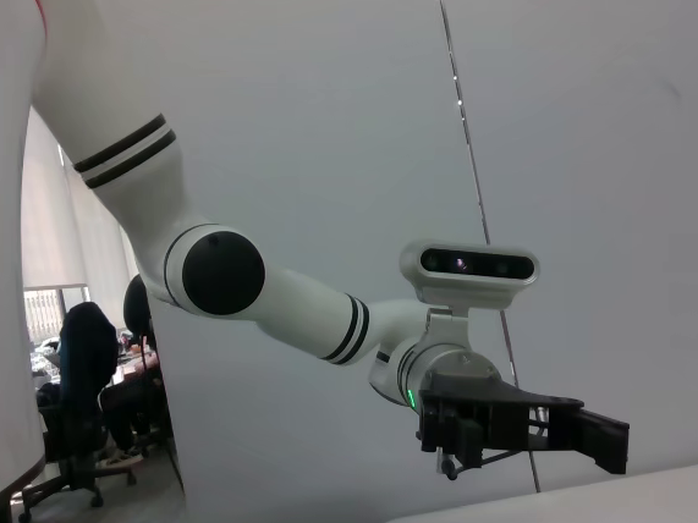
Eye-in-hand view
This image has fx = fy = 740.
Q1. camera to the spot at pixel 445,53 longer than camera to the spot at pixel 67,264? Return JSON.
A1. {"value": false}

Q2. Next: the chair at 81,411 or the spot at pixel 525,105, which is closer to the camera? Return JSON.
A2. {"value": "spot at pixel 525,105"}

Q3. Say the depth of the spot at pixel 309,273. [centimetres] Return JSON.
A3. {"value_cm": 85.2}

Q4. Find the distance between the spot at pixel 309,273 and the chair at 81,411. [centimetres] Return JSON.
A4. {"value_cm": 346.9}

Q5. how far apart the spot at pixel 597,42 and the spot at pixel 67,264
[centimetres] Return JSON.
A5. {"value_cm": 431.4}

